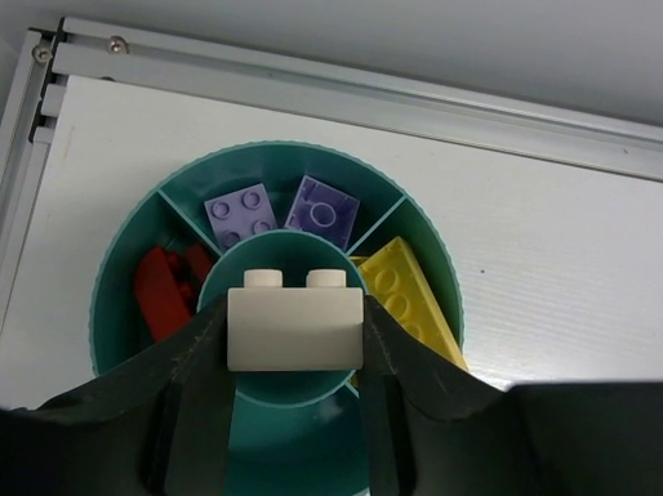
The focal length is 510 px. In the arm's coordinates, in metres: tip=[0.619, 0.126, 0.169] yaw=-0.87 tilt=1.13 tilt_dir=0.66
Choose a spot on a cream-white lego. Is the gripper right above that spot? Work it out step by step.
Cream-white lego: at (296, 331)
Going straight down, the gripper lands at: (296, 305)
Error right in the picture ≈ -0.001 m
Error up in the picture ≈ -0.009 m
Picture right, in the arm's axes = (cos(yaw), sin(yaw)) = (cos(-0.87), sin(-0.87)) = (0.645, -0.764)
Picture up, in the arm's axes = (-sin(yaw), cos(yaw)) = (0.764, 0.645)
Move = error right × picture right + error up × picture up = -0.001 × (0.645, -0.764) + (-0.009) × (0.764, 0.645) = (-0.008, -0.005) m
Goal = tip + move = (0.619, 0.126) + (-0.008, -0.005) = (0.611, 0.121) m
Length of the move = √((-0.008)² + (-0.005)²) = 0.009 m
Lined up (within 0.02 m)? 0.009 < 0.02, so yes
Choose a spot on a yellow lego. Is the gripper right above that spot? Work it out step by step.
Yellow lego: at (412, 300)
Going straight down, the gripper lands at: (296, 305)
Error right in the picture ≈ 0.054 m
Error up in the picture ≈ 0.012 m
Picture right, in the arm's axes = (cos(yaw), sin(yaw)) = (cos(-0.87), sin(-0.87)) = (0.645, -0.764)
Picture up, in the arm's axes = (-sin(yaw), cos(yaw)) = (0.764, 0.645)
Move = error right × picture right + error up × picture up = 0.054 × (0.645, -0.764) + 0.012 × (0.764, 0.645) = (0.044, -0.034) m
Goal = tip + move = (0.619, 0.126) + (0.044, -0.034) = (0.663, 0.092) m
Length of the move = √(0.044² + (-0.034)²) = 0.056 m
Lined up (within 0.02 m)? 0.056 ≥ 0.02, so no
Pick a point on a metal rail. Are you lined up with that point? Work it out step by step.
Metal rail: at (418, 93)
Going straight down, the gripper lands at: (296, 305)
Error right in the picture ≈ 0.092 m
Error up in the picture ≈ 0.167 m
Picture right, in the arm's axes = (cos(yaw), sin(yaw)) = (cos(-0.87), sin(-0.87)) = (0.645, -0.764)
Picture up, in the arm's axes = (-sin(yaw), cos(yaw)) = (0.764, 0.645)
Move = error right × picture right + error up × picture up = 0.092 × (0.645, -0.764) + 0.167 × (0.764, 0.645) = (0.187, 0.037) m
Goal = tip + move = (0.619, 0.126) + (0.187, 0.037) = (0.806, 0.163) m
Length of the move = √(0.187² + 0.037²) = 0.191 m
Lined up (within 0.02 m)? 0.191 ≥ 0.02, so no
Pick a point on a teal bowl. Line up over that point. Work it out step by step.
Teal bowl: at (110, 307)
Going straight down, the gripper lands at: (296, 305)
Error right in the picture ≈ -0.074 m
Error up in the picture ≈ 0.008 m
Picture right, in the arm's axes = (cos(yaw), sin(yaw)) = (cos(-0.87), sin(-0.87)) = (0.645, -0.764)
Picture up, in the arm's axes = (-sin(yaw), cos(yaw)) = (0.764, 0.645)
Move = error right × picture right + error up × picture up = -0.074 × (0.645, -0.764) + 0.008 × (0.764, 0.645) = (-0.042, 0.062) m
Goal = tip + move = (0.619, 0.126) + (-0.042, 0.062) = (0.577, 0.188) m
Length of the move = √((-0.042)² + 0.062²) = 0.075 m
Lined up already (within 0.02 m)? 0.075 ≥ 0.02, so no
